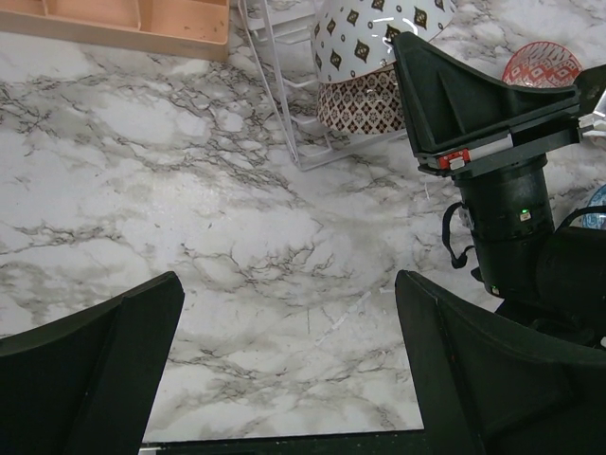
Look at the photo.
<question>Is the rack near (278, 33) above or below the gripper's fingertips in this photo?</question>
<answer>above</answer>
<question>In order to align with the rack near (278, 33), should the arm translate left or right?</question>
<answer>left</answer>
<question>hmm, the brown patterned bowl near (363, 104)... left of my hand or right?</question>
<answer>right</answer>
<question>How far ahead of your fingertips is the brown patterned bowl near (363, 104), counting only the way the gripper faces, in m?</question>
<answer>0.201 metres</answer>
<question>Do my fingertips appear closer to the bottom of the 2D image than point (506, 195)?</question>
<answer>yes</answer>
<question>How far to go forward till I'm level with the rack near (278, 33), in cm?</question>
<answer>36.1 centimetres</answer>
